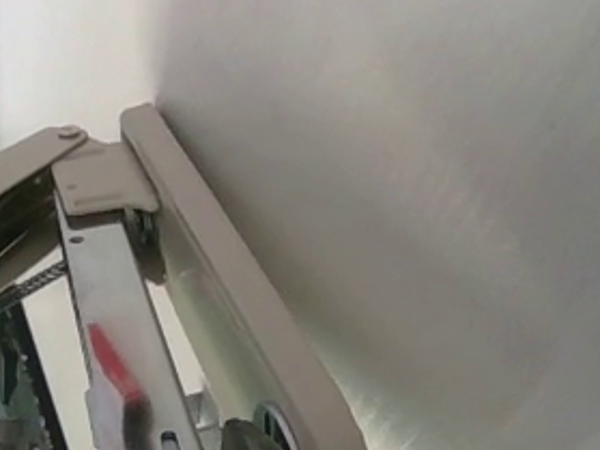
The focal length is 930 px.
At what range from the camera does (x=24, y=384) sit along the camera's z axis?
0.536 m

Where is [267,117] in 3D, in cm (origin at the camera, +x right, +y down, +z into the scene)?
(-0.7, -2.1, 18.8)

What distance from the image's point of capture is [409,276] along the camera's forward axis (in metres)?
0.153

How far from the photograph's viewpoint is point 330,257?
0.175 m

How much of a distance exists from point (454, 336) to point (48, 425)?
0.393 meters

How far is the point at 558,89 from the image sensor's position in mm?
119

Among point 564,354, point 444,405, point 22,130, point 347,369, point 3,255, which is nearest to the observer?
point 564,354

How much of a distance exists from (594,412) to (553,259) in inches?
0.77

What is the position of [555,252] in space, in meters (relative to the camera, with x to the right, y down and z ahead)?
(0.031, 0.004, 0.123)

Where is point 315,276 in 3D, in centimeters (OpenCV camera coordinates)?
(0.2, 1.0, 18.2)

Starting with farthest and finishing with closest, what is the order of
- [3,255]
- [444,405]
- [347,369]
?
1. [3,255]
2. [347,369]
3. [444,405]

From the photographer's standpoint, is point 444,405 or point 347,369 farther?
point 347,369

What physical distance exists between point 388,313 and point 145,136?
8.0cm

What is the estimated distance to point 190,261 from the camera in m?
0.188

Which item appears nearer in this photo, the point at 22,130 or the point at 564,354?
the point at 564,354

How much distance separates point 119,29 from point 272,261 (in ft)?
0.331

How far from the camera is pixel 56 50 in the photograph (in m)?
0.331

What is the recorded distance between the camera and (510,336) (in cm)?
13.3

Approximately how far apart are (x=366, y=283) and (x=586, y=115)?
58 millimetres

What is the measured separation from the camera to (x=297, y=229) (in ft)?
0.606

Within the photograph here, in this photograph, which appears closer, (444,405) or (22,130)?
(444,405)

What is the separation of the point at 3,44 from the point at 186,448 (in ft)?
1.039

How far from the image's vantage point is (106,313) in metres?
0.173
